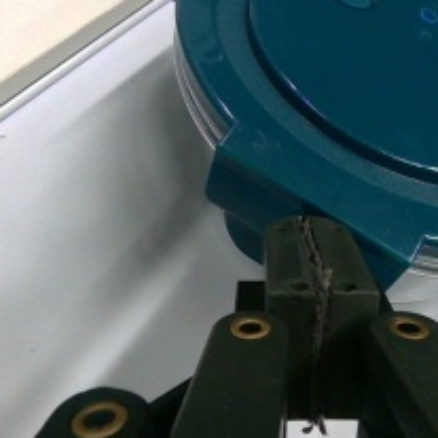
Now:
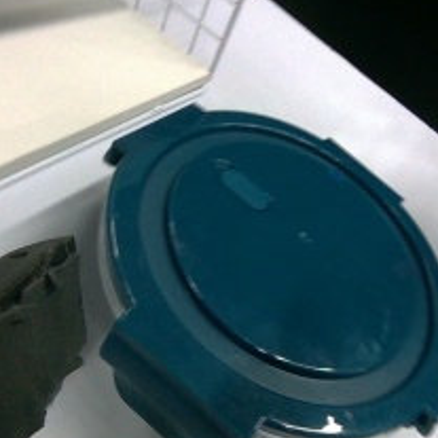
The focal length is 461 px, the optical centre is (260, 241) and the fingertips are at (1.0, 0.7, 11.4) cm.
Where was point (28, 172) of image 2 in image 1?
[96, 46]
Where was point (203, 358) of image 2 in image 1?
[333, 175]
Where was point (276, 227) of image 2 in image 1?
[387, 25]
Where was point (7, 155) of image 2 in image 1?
[74, 25]
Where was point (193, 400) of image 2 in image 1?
[332, 222]
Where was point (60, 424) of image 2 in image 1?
[157, 284]
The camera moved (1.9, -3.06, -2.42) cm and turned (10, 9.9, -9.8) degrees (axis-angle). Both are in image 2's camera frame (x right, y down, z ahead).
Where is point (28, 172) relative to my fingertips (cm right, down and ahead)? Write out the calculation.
Match in image 1: (96, 46)
Lens distortion: small
With the camera's turn undone = (96, 46) rotated by (-10, -9.9, 9.8) degrees = (44, 93)
Shift in y = 93 - 172 = -79 px
Pixels from centre = 93 - 241 = -148 px
Depth = (focal length * move down - pixels from centre * move ahead) / shift = (461 * (-3.06) - (-148) * (-2.42)) / (-79) = (-1410.66 - 358.16) / (-79) = -1768.82 / (-79) = 22.4 cm
Right of the camera = (x - centre x) * depth / focal length = (28 - 260) * 22.4 / 461 = -11.3 cm
Down from the camera = (y - centre y) * depth / focal length = (172 - 241) * 22.4 / 461 = -3.4 cm
Offset = (right, down, depth) - fingertips = (-11.3, -3.4, 22.4) - (1.0, 0.7, 11.4) = (-12.3, -4.1, 11.0) cm
Would closing now pinch that exact spot? no
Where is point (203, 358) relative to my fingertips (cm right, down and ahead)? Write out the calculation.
Match in image 1: (333, 175)
Lens distortion: small
With the camera's turn undone = (333, 175) rotated by (-10, -9.9, 9.8) degrees = (256, 262)
Shift in y = 262 - 358 = -96 px
Pixels from centre = 262 - 241 = 21 px
Depth = (focal length * move down - pixels from centre * move ahead) / shift = (461 * (-3.06) - 21 * (-2.42)) / (-96) = (-1410.66 - (-50.82)) / (-96) = -1359.84 / (-96) = 14.2 cm
Right of the camera = (x - centre x) * depth / focal length = (203 - 260) * 14.2 / 461 = -1.8 cm
Down from the camera = (y - centre y) * depth / focal length = (358 - 241) * 14.2 / 461 = 3.6 cm
Offset = (right, down, depth) - fingertips = (-1.8, 3.6, 14.2) - (1.0, 0.7, 11.4) = (-2.8, 2.9, 2.8) cm
Would closing now pinch that exact spot? no
